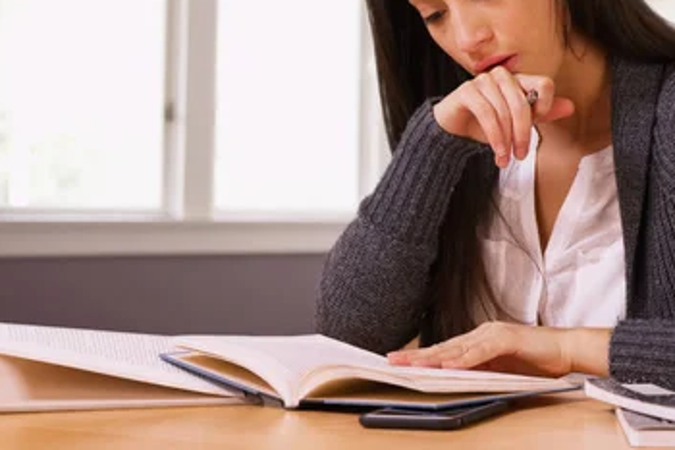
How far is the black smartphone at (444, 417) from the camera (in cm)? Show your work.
Edges: (359, 420), (508, 409)
True span across the line of sight ≈ 11.1 cm
Apparent span = sqrt((508 - 359)^2 + (420 - 409)^2) = 149 px
Focal length ≈ 1050 px
Depth = focal length * true span / apparent span = 1050 * 11.1 / 149 = 78.2 cm
